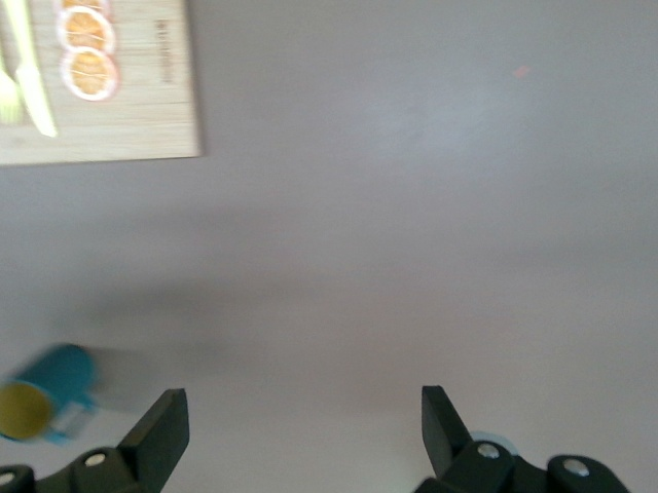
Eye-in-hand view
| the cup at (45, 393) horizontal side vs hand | left |
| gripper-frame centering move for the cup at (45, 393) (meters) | 0.316 left, 0.141 down |
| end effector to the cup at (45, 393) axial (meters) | 0.279 |
